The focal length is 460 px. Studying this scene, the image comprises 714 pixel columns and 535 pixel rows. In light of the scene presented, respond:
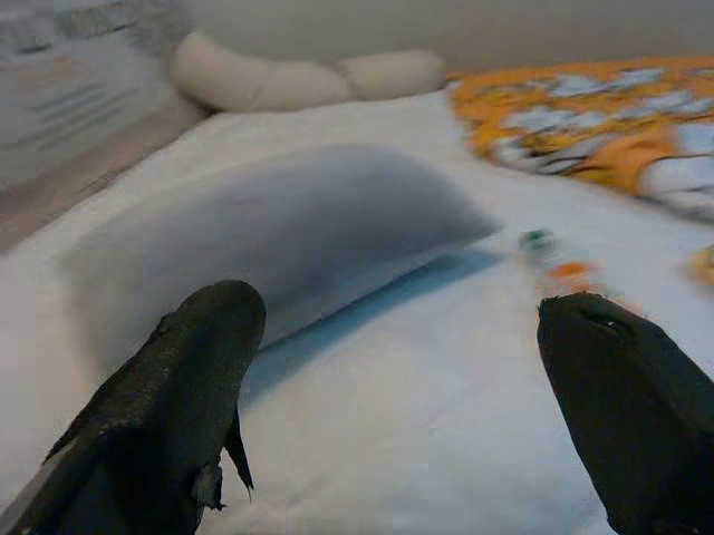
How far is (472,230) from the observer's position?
48.4 cm

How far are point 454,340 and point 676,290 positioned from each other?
0.230 m

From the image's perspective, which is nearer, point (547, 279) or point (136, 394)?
point (136, 394)

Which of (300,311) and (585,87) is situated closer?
(300,311)

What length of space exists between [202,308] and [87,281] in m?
0.348

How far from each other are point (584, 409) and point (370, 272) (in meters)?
0.356

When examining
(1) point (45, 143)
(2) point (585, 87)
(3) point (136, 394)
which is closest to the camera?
(3) point (136, 394)

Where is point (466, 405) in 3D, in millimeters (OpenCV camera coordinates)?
(88, 112, 377)

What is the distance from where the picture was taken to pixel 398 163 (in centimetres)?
47.5

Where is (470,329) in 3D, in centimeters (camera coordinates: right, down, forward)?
(10.6, 5.9, 44.3)

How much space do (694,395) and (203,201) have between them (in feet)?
1.281

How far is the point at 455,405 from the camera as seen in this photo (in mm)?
378

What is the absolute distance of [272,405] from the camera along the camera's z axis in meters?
0.396

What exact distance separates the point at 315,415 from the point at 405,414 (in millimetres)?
76

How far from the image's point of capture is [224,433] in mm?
84

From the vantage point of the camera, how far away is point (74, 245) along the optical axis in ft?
1.424

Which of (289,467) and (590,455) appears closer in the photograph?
(590,455)

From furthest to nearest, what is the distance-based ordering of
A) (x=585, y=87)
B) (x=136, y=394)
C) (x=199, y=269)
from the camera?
(x=585, y=87) → (x=199, y=269) → (x=136, y=394)

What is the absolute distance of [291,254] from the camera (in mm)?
386

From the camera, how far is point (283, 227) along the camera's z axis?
1.281 ft

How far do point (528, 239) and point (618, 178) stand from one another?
231mm

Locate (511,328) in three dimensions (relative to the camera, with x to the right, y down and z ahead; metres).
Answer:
(0.145, 0.057, 0.437)

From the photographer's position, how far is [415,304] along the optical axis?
478mm
